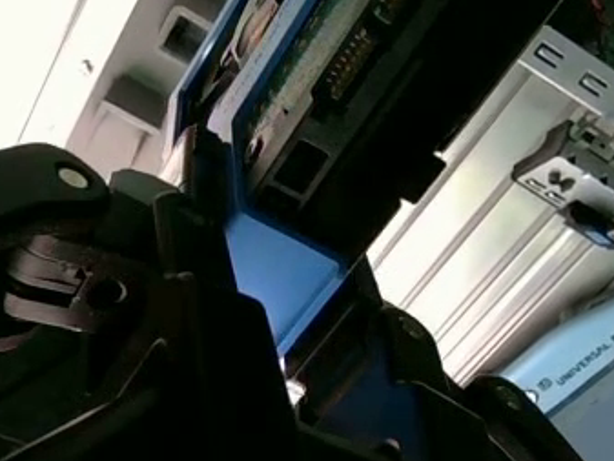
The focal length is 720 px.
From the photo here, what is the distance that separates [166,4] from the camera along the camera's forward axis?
426 millimetres

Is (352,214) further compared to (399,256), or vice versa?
(399,256)

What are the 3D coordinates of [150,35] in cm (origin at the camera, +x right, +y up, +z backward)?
(-9.6, 11.9, -43.3)

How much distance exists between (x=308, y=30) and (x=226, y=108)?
1.22 inches

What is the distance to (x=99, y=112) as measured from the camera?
16.41 inches

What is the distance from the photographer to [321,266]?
135 mm

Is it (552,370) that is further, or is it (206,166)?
(552,370)

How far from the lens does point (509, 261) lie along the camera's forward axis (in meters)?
0.542

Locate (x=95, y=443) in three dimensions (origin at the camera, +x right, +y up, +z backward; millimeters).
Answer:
(-22, -23, -73)

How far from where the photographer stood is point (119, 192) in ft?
0.387

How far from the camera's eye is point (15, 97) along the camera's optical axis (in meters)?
0.451

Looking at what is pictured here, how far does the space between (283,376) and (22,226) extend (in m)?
0.039

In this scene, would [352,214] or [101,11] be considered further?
[101,11]

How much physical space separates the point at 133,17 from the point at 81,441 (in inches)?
15.54

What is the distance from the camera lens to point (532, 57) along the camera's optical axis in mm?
286

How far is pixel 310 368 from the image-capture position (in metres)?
0.136

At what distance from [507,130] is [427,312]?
5.80 inches

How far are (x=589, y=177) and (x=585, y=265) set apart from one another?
20.7 cm

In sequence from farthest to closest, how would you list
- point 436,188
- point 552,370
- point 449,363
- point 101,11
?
1. point 449,363
2. point 552,370
3. point 436,188
4. point 101,11

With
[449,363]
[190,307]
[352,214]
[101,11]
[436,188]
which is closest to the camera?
[190,307]

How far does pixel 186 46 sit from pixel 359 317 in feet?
1.023

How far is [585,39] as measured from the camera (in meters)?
0.297

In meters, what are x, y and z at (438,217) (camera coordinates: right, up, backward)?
(0.089, 0.009, -0.520)
